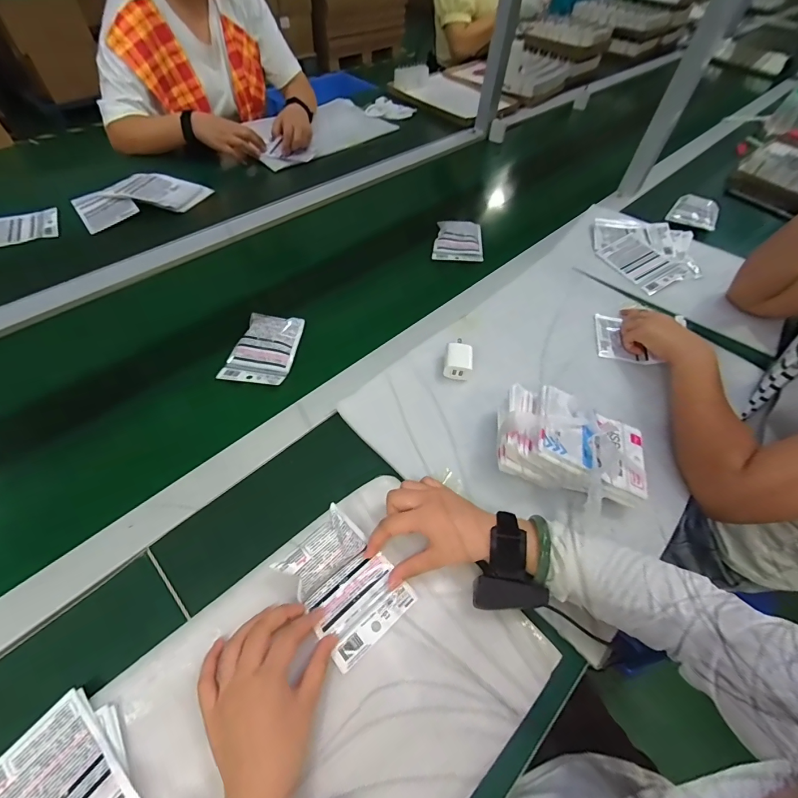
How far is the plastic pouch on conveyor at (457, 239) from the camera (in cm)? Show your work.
Edge pixels: (433, 245), (482, 245)
Real span ≈ 10.0 cm
Span in the image = 482 − 433 = 49 px
Focal length ≈ 390 px
Depth = focal length × real span ÷ span in the image = 390 × 10.0 ÷ 49 = 79.6 cm
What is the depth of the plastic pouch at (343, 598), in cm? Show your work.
Edge pixels: (299, 544), (383, 636)
Real span ≈ 12.5 cm
Span in the image = √((383 − 299)² + (636 − 544)²) = 125 px
Depth = focal length × real span ÷ span in the image = 390 × 12.5 ÷ 125 = 39.0 cm
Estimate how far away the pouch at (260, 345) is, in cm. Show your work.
Edge pixels: (216, 378), (304, 321)
Real span ≈ 16.1 cm
Span in the image = √((304 − 216)² + (378 − 321)²) = 105 px
Depth = focal length × real span ÷ span in the image = 390 × 16.1 ÷ 105 = 59.8 cm
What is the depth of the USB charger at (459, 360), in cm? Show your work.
Edge pixels: (459, 339), (459, 381)
Real span ≈ 6.1 cm
Span in the image = 381 − 339 = 42 px
Depth = focal length × real span ÷ span in the image = 390 × 6.1 ÷ 42 = 56.6 cm
